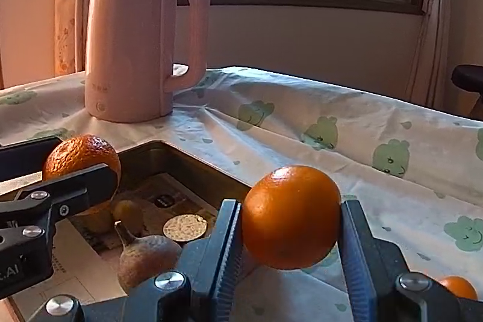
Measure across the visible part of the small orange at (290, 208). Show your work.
Actual size: about 3.4 cm
Endpoints: (290, 165), (290, 269)
Size in the image = 269 - 165 = 104 px
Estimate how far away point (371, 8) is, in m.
1.92
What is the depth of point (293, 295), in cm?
23.5
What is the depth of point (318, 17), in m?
1.68
